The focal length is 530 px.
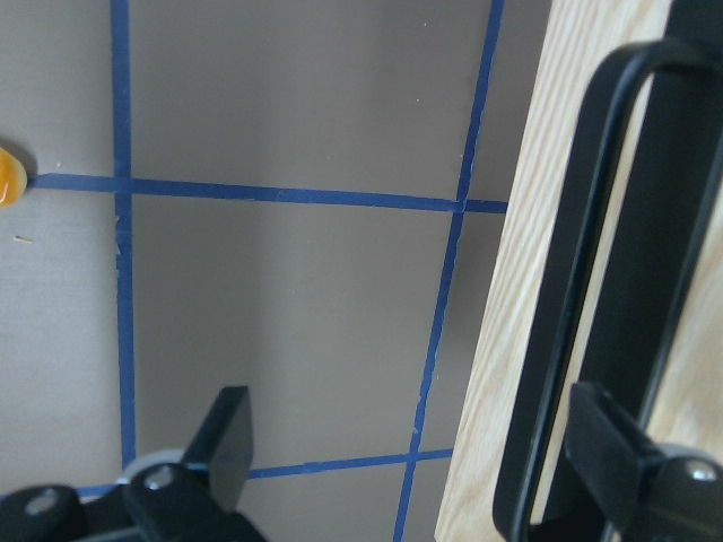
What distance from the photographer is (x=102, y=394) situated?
380mm

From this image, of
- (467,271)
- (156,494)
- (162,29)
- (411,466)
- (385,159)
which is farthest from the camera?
(411,466)

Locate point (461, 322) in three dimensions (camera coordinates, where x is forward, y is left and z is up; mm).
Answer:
(453, -78, -45)

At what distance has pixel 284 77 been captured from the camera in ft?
1.124

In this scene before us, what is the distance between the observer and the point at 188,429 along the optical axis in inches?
16.14

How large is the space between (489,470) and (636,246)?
0.144 meters

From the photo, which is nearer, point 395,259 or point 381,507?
point 395,259

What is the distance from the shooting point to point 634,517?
8.2 cm

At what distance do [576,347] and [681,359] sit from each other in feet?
0.092

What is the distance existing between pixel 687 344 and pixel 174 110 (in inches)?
11.97

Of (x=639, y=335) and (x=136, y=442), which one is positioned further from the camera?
(x=136, y=442)

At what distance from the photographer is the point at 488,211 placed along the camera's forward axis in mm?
423

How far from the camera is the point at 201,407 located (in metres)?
0.407

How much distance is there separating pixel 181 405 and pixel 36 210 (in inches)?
6.75

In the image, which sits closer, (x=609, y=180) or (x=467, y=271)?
(x=609, y=180)

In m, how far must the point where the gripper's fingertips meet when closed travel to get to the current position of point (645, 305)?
0.070

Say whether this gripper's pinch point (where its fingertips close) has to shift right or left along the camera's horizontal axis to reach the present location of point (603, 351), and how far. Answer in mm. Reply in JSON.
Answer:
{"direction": "right", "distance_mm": 53}

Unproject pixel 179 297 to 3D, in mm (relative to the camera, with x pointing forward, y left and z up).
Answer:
(372, 135, -20)

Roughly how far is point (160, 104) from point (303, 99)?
0.089m

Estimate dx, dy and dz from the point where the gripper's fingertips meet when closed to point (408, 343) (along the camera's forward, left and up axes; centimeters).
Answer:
(28.5, -2.0, -2.4)

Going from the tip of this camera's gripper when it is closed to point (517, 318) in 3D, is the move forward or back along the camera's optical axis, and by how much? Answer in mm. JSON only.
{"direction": "forward", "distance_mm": 60}

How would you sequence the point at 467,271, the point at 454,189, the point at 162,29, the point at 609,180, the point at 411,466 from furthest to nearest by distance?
the point at 411,466
the point at 467,271
the point at 454,189
the point at 162,29
the point at 609,180

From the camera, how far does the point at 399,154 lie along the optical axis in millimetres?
384

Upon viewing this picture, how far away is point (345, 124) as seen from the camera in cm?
36.5

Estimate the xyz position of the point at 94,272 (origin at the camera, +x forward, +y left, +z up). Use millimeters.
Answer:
(349, 183, -2)

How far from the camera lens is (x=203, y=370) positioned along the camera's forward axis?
0.397 m
